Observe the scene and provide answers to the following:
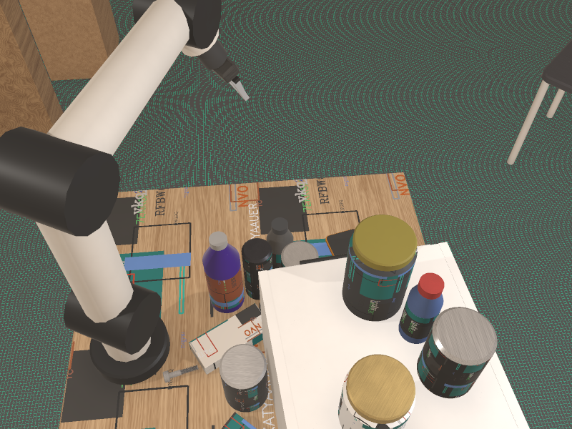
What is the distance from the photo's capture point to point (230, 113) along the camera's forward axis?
2605 mm

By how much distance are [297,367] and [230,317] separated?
299mm

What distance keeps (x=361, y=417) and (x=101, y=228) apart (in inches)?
15.39

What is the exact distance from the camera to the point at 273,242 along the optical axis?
1.021 meters

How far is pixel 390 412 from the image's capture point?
0.613 meters

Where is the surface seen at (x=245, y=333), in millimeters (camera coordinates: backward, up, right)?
(-1005, -210, -71)

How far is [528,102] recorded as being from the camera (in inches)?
104.27

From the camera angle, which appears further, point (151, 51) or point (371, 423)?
point (151, 51)

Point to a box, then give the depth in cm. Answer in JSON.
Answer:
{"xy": [227, 337], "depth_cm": 100.0}

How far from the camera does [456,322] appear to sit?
0.667m

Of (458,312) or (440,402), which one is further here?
(440,402)

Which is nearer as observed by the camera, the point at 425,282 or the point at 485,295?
the point at 425,282

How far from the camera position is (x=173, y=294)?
1086mm

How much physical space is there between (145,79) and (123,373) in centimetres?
48.8

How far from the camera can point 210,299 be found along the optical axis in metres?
1.065

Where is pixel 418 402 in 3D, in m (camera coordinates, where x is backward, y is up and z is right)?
(-0.720, -0.238, 0.167)

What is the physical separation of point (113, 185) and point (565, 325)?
69.16 inches

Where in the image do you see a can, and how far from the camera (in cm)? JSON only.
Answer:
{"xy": [244, 377], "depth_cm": 87.0}

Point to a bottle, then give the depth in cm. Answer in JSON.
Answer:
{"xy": [223, 274], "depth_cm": 95.7}

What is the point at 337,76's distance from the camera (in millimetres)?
2766
